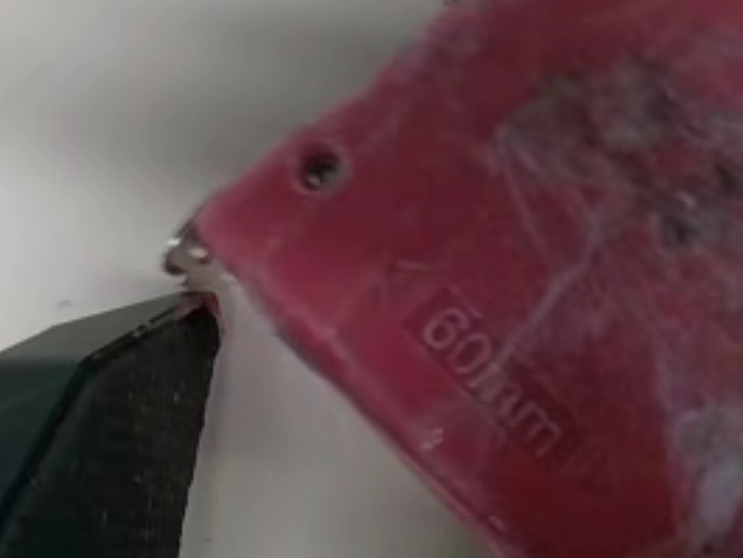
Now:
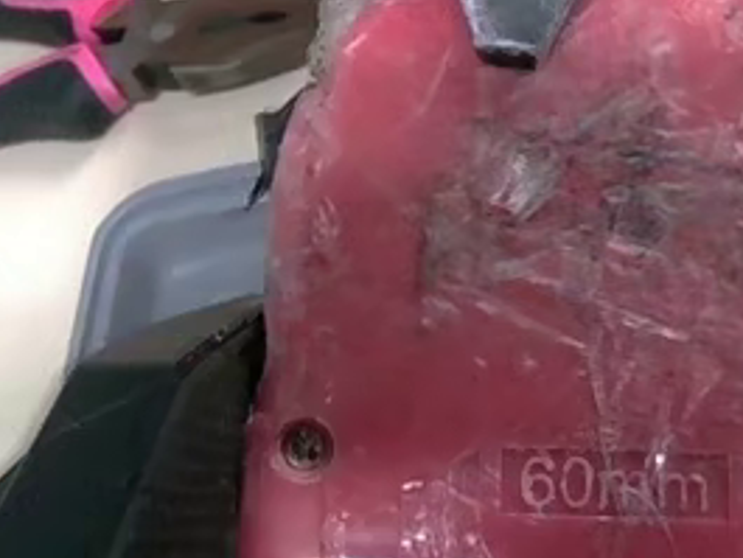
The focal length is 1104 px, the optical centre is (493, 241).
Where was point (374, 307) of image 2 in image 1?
moved
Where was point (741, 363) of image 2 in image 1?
moved
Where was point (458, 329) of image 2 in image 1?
moved
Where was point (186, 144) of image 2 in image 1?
out of view
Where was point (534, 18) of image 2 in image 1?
moved
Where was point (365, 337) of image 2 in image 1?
moved
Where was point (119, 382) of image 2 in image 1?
on the gripper
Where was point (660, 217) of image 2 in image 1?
moved
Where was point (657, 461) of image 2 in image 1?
moved
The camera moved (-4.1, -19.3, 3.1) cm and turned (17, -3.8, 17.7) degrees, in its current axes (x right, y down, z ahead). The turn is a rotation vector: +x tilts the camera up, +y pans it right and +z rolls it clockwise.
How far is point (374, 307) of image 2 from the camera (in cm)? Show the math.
Match in image 1: it moved, so can't triangulate
Estimated depth ≈ 8.7 cm
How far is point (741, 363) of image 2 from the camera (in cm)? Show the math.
Match in image 1: it moved, so can't triangulate
Estimated depth ≈ 8.5 cm
